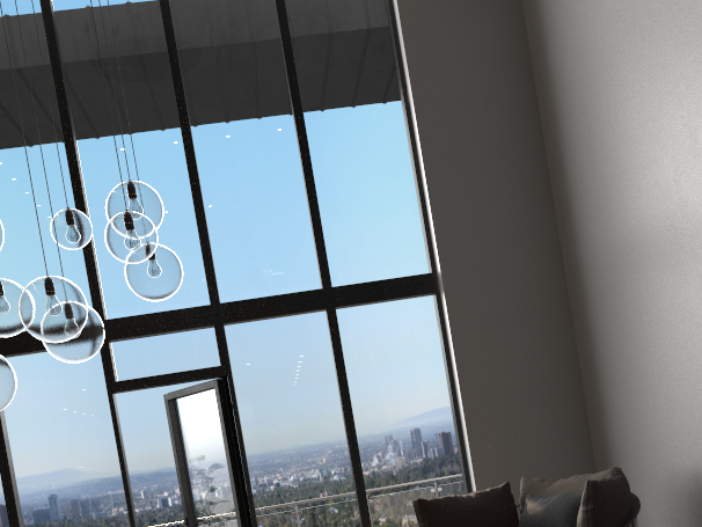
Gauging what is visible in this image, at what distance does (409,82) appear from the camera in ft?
26.5

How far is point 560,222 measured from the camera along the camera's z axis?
7.87 metres

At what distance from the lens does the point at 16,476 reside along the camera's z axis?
7.55m

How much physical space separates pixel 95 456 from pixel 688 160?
4712 mm

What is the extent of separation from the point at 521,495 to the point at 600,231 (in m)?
1.88

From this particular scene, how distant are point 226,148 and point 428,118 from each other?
1.55 m

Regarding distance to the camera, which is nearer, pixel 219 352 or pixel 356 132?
pixel 219 352

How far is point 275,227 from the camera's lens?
317 inches

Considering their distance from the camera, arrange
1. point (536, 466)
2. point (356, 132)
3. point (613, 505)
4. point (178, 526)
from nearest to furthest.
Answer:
point (613, 505) < point (536, 466) < point (356, 132) < point (178, 526)

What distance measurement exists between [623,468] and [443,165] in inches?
105

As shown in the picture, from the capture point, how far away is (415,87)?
8062 mm

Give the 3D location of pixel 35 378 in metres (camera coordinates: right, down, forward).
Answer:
(-2.36, 0.86, 7.70)

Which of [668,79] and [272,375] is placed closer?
[668,79]

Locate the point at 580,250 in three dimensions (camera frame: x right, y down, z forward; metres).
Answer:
(1.67, -0.09, 7.45)

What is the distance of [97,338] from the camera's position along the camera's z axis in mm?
3985

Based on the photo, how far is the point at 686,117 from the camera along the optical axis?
5.53 metres

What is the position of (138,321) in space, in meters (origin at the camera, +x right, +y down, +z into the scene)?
(-1.58, 0.44, 7.73)

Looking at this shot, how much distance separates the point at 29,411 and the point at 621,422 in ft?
14.3

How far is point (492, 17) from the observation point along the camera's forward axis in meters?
8.21

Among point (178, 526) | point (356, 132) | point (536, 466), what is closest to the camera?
point (536, 466)

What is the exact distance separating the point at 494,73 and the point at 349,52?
114 cm

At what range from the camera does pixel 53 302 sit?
3644 millimetres

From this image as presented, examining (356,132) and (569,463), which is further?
(356,132)
